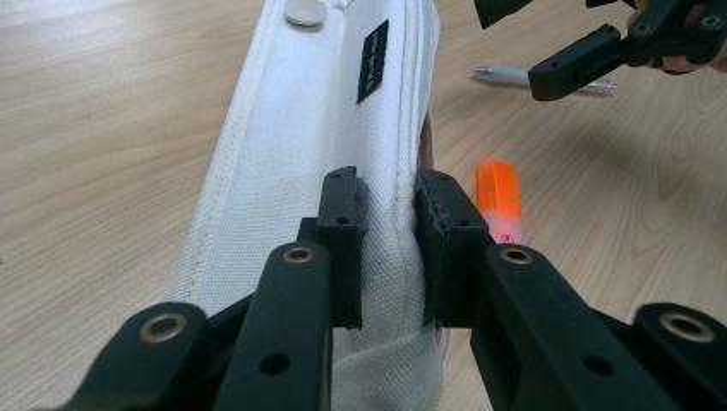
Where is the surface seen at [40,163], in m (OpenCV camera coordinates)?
(-0.148, -0.019, 0.168)

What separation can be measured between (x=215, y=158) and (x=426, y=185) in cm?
12.6

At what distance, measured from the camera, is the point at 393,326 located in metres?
0.093

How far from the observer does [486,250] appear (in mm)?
80

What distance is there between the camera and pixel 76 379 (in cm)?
13.3

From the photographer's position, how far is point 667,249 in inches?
9.81

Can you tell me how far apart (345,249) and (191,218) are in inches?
4.68

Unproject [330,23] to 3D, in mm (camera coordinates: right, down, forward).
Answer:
(-22, -119, 241)

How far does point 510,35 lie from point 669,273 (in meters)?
0.232

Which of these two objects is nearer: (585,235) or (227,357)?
(227,357)

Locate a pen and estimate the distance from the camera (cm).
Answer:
(516, 77), 29.5 cm

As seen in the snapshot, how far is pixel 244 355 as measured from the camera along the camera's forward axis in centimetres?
5.3

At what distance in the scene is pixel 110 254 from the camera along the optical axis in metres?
0.157

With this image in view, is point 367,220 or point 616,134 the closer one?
point 367,220

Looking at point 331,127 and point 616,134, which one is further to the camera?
point 616,134

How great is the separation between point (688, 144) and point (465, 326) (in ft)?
1.188

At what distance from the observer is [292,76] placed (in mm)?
220

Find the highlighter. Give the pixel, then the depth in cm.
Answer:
(499, 201), 21.1 cm

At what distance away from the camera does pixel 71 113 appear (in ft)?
0.607
